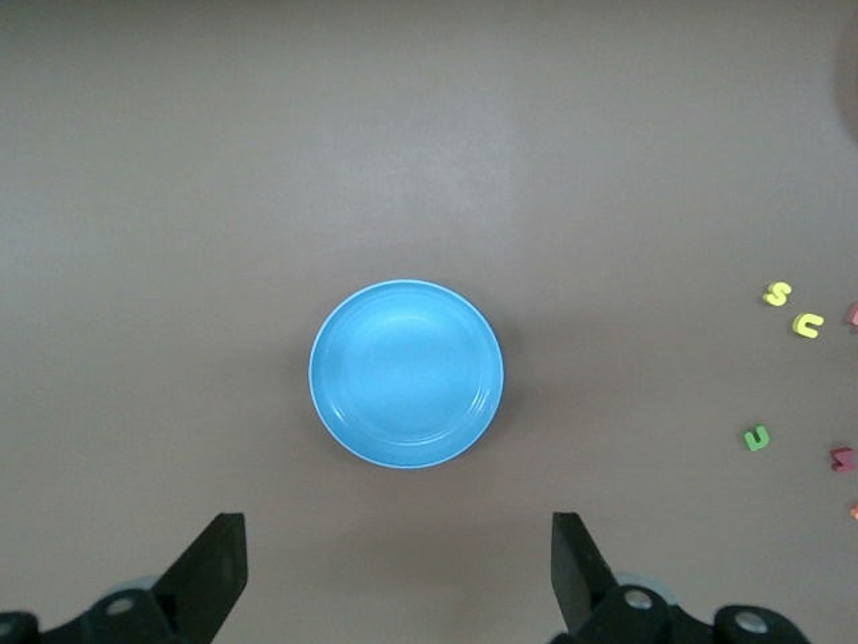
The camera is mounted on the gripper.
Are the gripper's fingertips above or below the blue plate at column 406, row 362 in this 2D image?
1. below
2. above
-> 1.
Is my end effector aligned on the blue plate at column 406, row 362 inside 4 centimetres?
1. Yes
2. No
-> 1.
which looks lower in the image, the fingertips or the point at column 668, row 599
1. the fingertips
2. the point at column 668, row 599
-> 2.
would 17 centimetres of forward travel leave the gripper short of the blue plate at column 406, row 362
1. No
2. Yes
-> 2.
